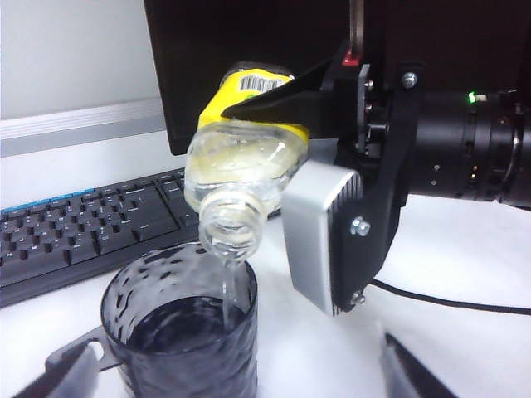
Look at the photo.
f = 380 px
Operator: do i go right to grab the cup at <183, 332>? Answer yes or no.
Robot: No.
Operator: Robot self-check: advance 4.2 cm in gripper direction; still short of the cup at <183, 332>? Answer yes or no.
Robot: Yes.
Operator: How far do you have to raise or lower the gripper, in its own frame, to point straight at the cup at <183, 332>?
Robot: 10.8 cm down.
